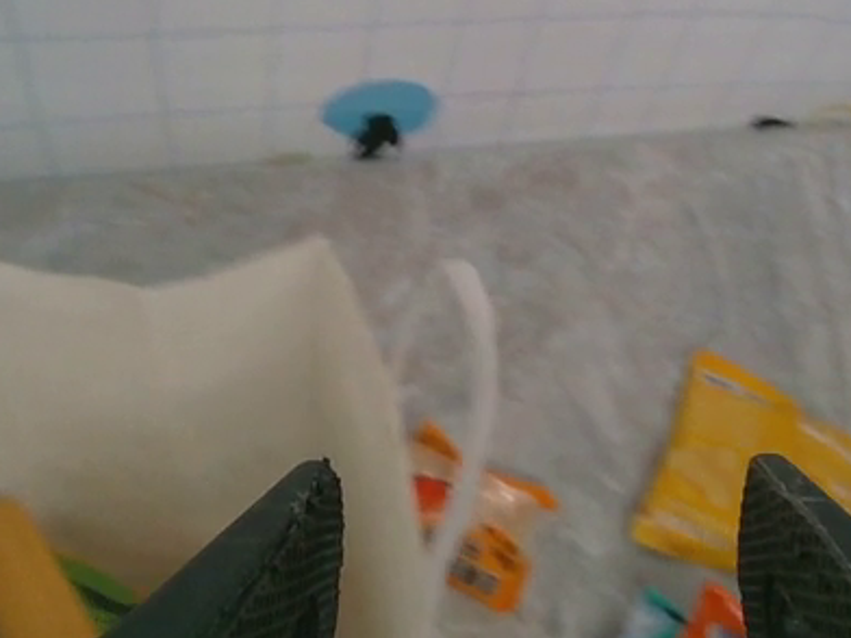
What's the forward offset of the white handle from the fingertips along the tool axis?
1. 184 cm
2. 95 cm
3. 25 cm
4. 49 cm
3
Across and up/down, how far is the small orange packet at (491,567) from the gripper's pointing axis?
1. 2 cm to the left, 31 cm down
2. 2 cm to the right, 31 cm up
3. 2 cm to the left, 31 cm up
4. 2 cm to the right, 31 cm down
1
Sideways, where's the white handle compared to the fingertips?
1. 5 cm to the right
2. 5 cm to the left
2
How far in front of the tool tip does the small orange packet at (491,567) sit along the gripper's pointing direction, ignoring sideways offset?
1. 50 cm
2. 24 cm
2
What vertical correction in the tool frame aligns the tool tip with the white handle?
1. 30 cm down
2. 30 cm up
1
